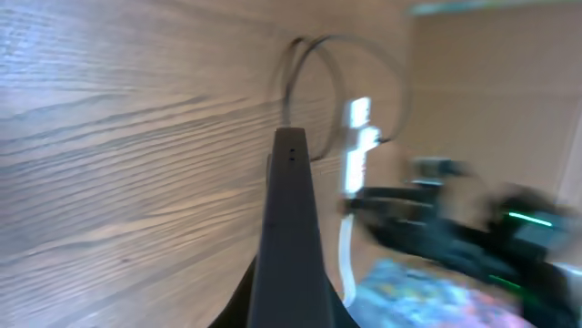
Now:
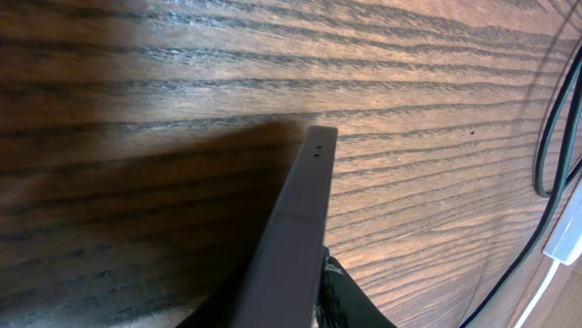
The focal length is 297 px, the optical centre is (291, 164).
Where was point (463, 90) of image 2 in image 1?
[230, 132]
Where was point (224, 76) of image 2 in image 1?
[147, 152]
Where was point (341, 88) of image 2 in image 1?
[181, 145]
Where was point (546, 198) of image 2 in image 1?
[318, 161]
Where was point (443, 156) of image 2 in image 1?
[232, 155]
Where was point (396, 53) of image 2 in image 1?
[197, 131]
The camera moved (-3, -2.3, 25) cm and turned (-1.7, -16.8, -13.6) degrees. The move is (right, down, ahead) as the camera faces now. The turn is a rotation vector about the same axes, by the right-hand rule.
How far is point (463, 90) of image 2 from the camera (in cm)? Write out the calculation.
In image 1: (230, 132)
Lens distortion: small
With the camera's turn undone = (230, 132) rotated by (1.7, 16.8, 13.6) degrees = (327, 120)
Disparity in x = 327 - 463 = -136 px
Pixels from centre = 327 - 291 = 36 px
Depth = (focal length × move right - pixels from centre × move ahead) / disparity = (297 × (-3) - 36 × 25) / (-136) = (-891 - 900) / (-136) = -1791 / (-136) = 13.2 cm
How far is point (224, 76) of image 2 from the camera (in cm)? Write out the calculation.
In image 1: (147, 152)
Lens distortion: small
With the camera's turn undone = (147, 152) rotated by (1.7, 16.8, 13.6) degrees = (250, 124)
Disparity in y = 124 - 76 = 48 px
Pixels from centre = 124 - 164 = -40 px
Depth = (focal length × move down - pixels from centre × move ahead) / disparity = (297 × (-2.3) - (-40) × 25) / 48 = (-683.1 - (-1000)) / 48 = 316.9 / 48 = 6.6 cm
